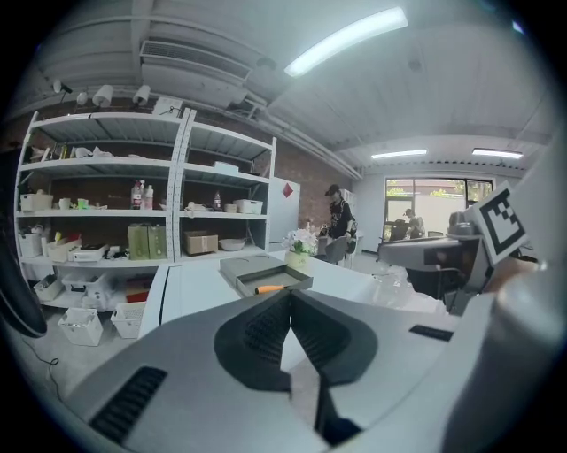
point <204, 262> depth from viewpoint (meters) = 0.6
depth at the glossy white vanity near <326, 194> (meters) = no glossy white vanity in view
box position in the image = <265, 276>
